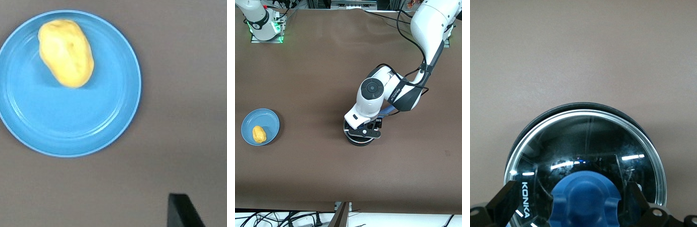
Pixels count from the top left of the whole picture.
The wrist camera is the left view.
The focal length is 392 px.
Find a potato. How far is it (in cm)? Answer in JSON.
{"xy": [65, 52], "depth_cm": 48.4}
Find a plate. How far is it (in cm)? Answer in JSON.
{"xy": [80, 118], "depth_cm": 54.0}
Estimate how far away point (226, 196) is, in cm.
55.9
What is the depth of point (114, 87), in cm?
53.6
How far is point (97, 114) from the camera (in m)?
0.54
